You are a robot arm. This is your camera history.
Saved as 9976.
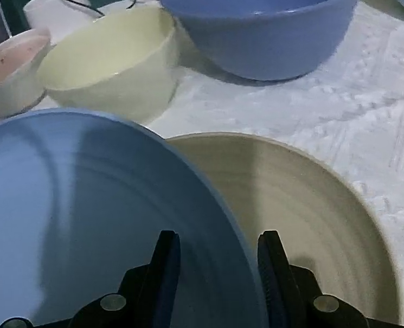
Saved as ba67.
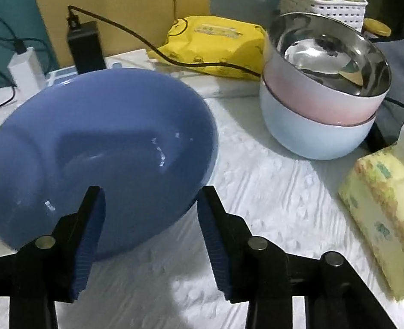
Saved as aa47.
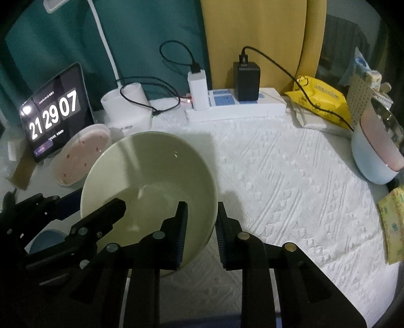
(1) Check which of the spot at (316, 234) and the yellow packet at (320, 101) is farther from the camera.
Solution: The yellow packet at (320, 101).
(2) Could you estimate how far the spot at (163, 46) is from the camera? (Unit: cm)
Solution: About 23.1cm.
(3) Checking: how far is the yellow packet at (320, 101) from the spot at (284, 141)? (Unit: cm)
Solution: About 10.9cm.
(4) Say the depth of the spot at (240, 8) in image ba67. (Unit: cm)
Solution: About 51.4cm.
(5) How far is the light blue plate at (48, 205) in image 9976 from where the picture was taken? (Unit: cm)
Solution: About 14.7cm.
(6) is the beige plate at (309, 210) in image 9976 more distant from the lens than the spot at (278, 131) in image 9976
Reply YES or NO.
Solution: NO.
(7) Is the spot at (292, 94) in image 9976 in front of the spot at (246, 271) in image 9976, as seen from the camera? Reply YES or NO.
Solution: NO.
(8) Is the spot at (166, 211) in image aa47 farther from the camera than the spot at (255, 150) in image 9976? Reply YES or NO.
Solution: NO.
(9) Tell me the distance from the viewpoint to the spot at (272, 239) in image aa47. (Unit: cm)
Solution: About 14.1cm.
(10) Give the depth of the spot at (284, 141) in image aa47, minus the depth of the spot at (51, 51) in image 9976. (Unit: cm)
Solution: -4.0cm.
